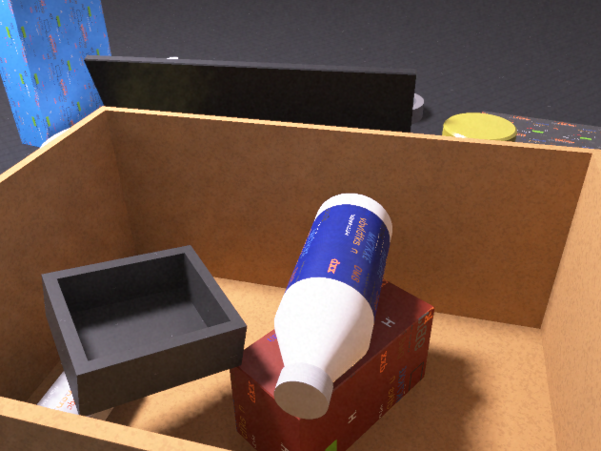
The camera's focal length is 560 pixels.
which nearer the tray near (x=137, y=318) vs the bottle near (x=330, y=301): bottle
viewer distance to point (x=561, y=386) (millimetres): 398
the box near (x=46, y=51) z-depth (millimetres): 765
lens-to-point (x=230, y=291) distance (millimetres): 534
depth of point (x=84, y=109) (millimetres): 852
point (x=57, y=342) z-depth (millimetres): 336
point (x=94, y=306) range from camera (millimetres): 375
